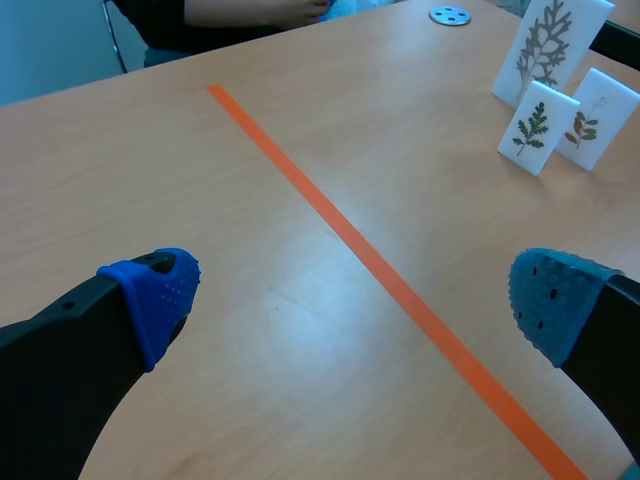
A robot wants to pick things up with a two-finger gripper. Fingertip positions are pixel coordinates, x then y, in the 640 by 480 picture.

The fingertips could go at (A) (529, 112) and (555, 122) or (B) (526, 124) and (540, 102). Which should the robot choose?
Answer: B

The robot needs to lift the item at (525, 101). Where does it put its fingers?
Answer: [[507, 102], [579, 132]]

